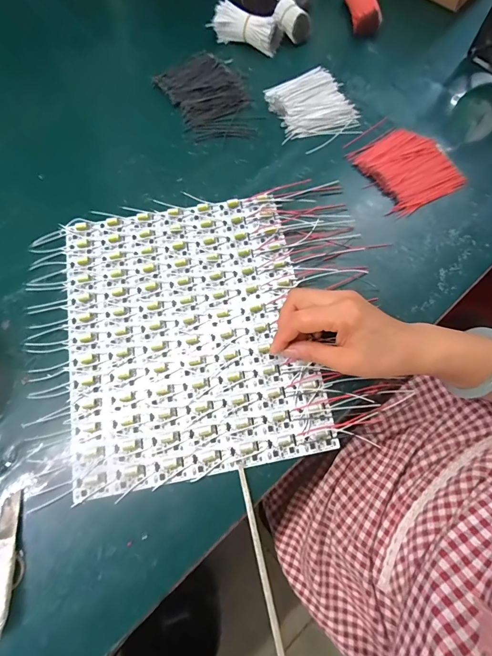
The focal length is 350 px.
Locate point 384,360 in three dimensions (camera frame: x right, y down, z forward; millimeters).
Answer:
(117, 28, 295)

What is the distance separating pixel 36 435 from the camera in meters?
0.33

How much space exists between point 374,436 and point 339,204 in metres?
0.27

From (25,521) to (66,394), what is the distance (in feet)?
0.37

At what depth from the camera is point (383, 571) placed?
33.3cm

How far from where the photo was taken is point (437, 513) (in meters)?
0.32

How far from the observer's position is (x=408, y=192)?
40.6cm

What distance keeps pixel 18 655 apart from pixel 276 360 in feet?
1.05

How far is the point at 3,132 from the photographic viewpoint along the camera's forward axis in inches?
18.03

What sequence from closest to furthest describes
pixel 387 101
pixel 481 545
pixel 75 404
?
pixel 481 545
pixel 75 404
pixel 387 101

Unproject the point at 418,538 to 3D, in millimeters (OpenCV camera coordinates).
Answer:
(156, 190, 313)

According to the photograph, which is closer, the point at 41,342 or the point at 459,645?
the point at 459,645

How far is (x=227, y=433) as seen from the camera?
1.072ft

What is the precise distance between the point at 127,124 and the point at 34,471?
0.42 meters

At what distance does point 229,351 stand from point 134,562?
0.656 feet

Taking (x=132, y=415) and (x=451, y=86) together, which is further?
(x=451, y=86)

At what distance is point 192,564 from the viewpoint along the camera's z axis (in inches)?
11.67

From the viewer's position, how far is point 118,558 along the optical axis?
29.7cm

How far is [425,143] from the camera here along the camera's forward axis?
0.41 meters

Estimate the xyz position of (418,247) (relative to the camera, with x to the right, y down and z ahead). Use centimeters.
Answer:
(19.2, -9.0, 38.7)

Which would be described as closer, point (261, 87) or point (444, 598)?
point (444, 598)

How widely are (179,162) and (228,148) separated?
64 millimetres

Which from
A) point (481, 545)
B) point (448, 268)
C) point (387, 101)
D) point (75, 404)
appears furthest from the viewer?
point (387, 101)
